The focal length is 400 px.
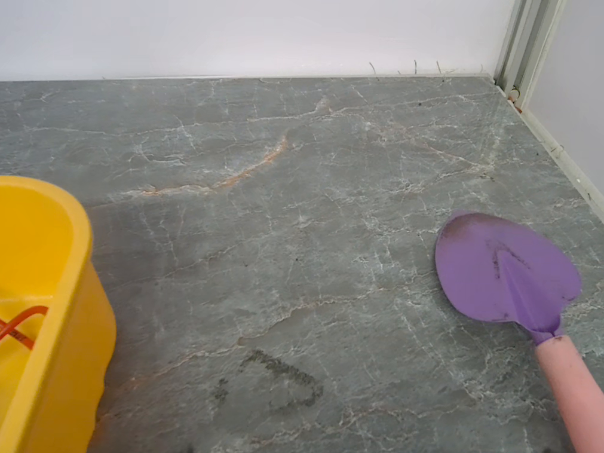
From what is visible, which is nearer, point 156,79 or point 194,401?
point 194,401

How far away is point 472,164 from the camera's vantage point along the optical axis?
302 millimetres

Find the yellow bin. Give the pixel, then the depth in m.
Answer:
(60, 386), 0.145 m

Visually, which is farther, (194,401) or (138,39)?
(138,39)

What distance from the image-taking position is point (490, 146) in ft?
1.04

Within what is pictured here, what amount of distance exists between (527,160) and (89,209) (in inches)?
12.49

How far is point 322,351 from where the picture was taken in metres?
0.20

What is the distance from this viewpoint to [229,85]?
0.39m

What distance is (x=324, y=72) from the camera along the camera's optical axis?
443 millimetres

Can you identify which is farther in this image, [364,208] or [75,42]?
[75,42]

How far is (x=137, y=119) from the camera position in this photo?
1.159ft

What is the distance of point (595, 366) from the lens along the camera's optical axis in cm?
18.2

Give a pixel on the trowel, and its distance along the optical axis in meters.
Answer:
(509,274), 0.193 meters

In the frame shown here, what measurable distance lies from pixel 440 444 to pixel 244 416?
8.7 cm

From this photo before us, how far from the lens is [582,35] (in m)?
0.34

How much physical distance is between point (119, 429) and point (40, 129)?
0.823ft

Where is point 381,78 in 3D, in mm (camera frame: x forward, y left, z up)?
(397, -82, 137)

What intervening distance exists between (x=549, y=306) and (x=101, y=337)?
0.20 m

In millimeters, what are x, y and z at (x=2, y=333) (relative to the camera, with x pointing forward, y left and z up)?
(198, 128, -45)
